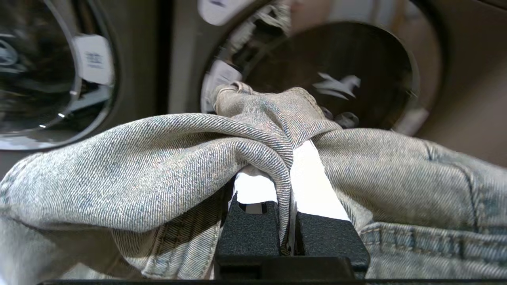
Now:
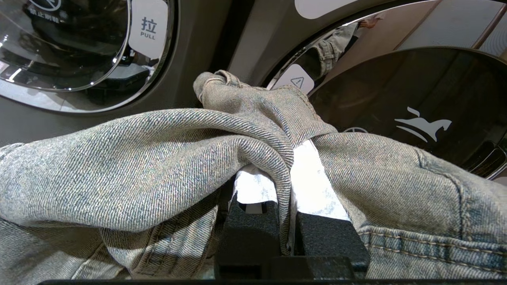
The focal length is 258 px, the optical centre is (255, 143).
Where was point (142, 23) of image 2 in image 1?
[88, 57]
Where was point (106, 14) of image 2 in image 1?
[59, 55]
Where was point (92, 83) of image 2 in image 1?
[60, 116]
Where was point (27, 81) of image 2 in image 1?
[1, 129]
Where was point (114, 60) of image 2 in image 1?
[71, 93]
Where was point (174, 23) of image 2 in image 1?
[114, 51]
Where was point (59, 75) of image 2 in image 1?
[26, 117]
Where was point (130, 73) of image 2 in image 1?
[88, 101]
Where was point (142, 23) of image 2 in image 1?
[87, 57]
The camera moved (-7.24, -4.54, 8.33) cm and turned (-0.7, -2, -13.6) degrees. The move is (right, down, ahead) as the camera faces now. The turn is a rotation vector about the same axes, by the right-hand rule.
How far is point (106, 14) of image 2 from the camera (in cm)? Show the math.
In image 1: (59, 55)
Lens distortion: small
Without the rotation = (59, 55) rotated by (0.7, 2, 13.6) degrees = (98, 12)
Disparity in x = 98 - 106 = -8 px, too small to triangulate
Estimated depth ~ 40.7 cm
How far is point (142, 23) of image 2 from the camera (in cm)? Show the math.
In image 1: (87, 57)
Lens distortion: small
Without the rotation = (87, 57) rotated by (0.7, 2, 13.6) degrees = (123, 20)
Disparity in x = 123 - 142 = -19 px
Pixels from centre = 123 - 255 = -132 px
Depth = (focal length * move right - pixels from centre * move ahead) / disparity = (258 * (-7.24) - (-132) * 8.33) / (-19) = (-1867.92 - (-1099.56)) / (-19) = -768.36 / (-19) = 40.4 cm
